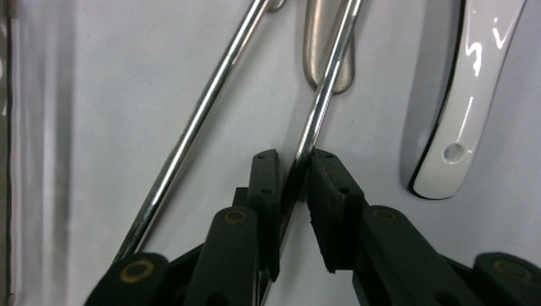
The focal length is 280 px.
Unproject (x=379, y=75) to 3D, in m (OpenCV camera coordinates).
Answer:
(0.040, -0.029, 0.102)

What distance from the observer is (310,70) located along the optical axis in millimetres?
103

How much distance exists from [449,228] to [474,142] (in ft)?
0.12

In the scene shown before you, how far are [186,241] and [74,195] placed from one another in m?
0.05

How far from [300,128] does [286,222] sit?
0.04 m

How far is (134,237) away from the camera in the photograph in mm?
121

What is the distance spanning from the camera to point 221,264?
52 mm

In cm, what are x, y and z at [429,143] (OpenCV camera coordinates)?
(5.5, -0.3, 9.5)

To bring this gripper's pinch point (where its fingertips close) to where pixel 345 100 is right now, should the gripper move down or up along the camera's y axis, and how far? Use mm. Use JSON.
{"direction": "up", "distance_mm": 28}

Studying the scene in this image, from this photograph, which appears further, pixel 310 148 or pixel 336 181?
pixel 310 148

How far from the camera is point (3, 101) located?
0.360 feet

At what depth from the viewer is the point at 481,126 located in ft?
0.30

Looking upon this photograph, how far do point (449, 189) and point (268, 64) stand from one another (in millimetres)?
82

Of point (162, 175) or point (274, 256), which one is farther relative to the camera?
point (162, 175)

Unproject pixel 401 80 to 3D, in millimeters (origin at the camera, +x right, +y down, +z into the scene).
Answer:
(48, -27, 101)

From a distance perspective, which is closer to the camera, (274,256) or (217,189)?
(274,256)

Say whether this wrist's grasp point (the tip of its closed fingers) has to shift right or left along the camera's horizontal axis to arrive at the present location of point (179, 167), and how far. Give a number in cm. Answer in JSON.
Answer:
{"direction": "left", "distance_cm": 4.7}

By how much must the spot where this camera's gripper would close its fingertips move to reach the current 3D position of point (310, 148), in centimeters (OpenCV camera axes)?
(0.5, -0.9, -1.0)

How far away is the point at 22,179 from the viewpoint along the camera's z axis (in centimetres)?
12.1

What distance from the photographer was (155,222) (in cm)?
12.0

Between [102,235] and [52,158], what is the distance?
40mm

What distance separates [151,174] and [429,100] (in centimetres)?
11.3

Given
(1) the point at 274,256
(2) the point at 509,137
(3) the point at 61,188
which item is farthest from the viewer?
(3) the point at 61,188

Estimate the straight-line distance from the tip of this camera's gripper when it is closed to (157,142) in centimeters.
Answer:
5.7

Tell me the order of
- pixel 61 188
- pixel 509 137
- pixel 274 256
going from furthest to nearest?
pixel 61 188 > pixel 509 137 > pixel 274 256

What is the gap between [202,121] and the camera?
4.37 inches

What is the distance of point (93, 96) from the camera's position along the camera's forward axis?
0.11m
